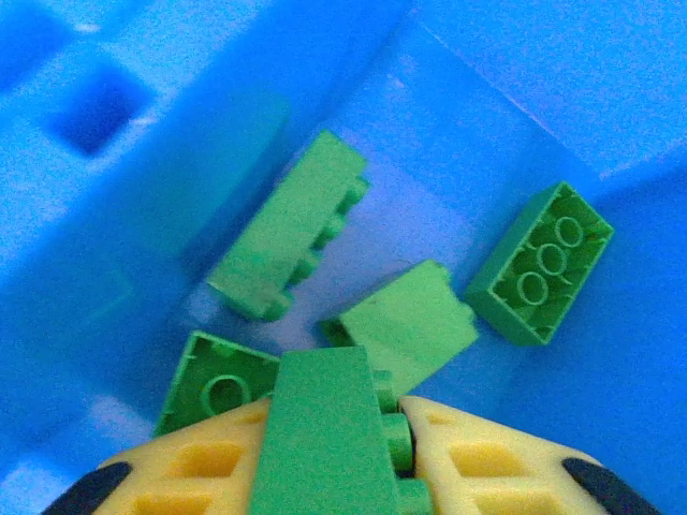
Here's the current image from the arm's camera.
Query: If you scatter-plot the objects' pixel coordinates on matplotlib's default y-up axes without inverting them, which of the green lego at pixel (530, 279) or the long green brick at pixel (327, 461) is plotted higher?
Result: the long green brick
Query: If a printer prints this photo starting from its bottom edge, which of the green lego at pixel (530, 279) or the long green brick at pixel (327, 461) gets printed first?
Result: the long green brick
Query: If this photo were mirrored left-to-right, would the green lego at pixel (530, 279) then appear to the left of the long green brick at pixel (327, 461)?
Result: yes
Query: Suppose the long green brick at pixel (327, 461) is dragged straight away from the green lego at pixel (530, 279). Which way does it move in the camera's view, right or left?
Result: left
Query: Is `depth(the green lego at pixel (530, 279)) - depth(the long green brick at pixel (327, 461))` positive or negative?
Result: positive
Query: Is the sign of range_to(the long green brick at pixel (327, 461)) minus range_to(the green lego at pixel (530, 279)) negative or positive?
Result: negative
